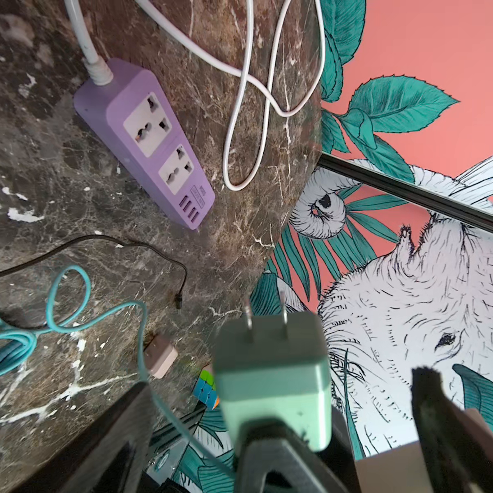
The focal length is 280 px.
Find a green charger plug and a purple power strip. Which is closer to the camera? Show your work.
Green charger plug: pixel (270, 355), depth ≈ 9.5 cm
Purple power strip: pixel (111, 107), depth ≈ 17.9 cm
Depths: 9.5 < 17.9
Closer to the camera: green charger plug
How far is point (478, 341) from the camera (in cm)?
67.5
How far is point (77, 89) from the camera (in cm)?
18.4
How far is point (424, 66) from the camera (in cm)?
50.3
